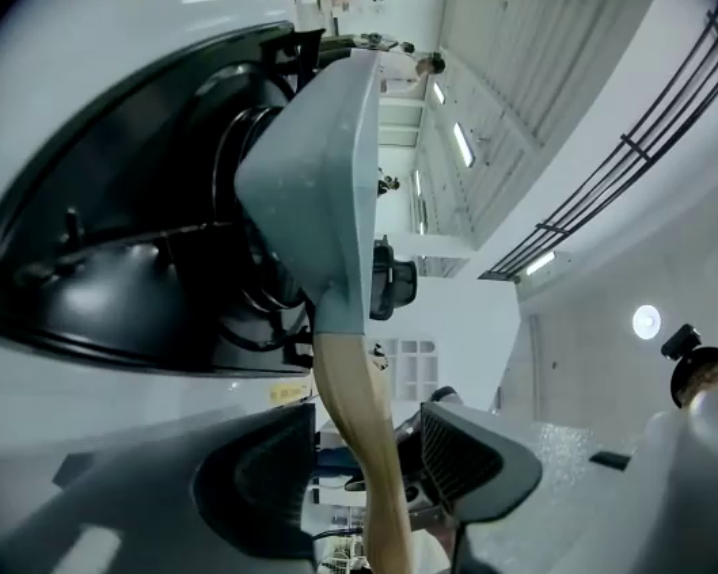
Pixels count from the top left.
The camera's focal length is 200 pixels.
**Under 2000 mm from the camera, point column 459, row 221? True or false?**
False

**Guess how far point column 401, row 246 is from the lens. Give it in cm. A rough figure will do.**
267

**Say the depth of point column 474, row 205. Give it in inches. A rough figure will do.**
119

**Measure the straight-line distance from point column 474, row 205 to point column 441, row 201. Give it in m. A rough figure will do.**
1.07

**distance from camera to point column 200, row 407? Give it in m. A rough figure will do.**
0.07

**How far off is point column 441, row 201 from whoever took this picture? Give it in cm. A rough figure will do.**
398

